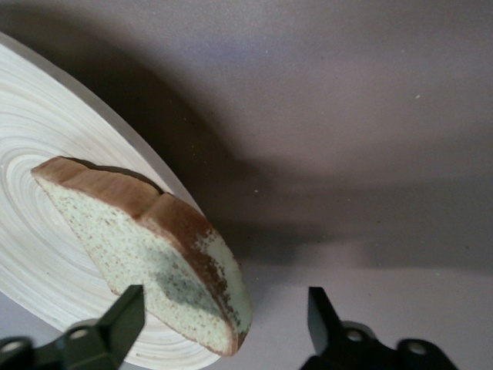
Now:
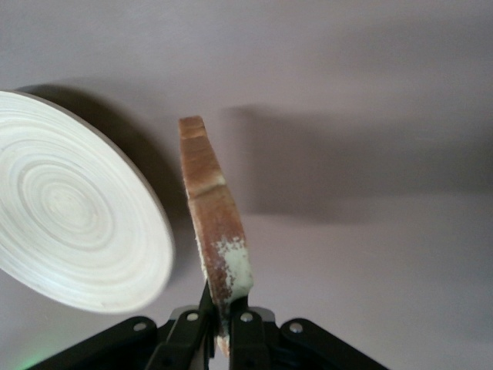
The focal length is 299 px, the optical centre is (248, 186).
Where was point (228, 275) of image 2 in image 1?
moved
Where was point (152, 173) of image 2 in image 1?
[200, 157]
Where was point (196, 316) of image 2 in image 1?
on the gripper
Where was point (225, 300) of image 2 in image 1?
on the gripper
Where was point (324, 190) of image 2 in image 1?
out of view
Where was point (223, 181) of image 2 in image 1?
moved
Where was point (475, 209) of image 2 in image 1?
out of view
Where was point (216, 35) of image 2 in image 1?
out of view
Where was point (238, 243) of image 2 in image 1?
moved
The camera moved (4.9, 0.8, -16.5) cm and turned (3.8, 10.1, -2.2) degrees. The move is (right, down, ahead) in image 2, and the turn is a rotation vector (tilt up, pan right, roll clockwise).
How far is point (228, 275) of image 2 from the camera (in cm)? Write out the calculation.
Match in image 1: it moved, so can't triangulate
Estimated depth: about 11.7 cm
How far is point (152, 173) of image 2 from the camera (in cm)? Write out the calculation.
Match in image 1: (200, 157)
Lens distortion: small
With the camera's turn undone = (200, 157) rotated by (-3.8, -10.1, 2.2) degrees = (145, 173)
Disparity in x = 145 - 152 = -7 px, too small to triangulate
Estimated depth: about 33.2 cm
